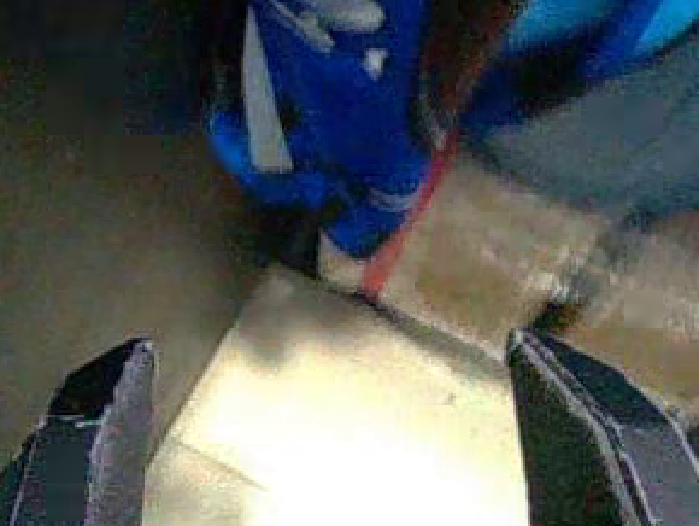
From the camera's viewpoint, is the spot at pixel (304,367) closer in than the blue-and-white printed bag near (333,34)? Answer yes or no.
no
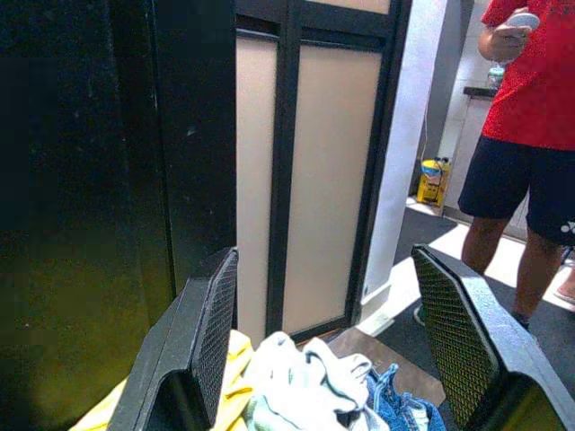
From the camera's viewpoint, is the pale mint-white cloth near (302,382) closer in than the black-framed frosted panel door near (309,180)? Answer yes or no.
yes
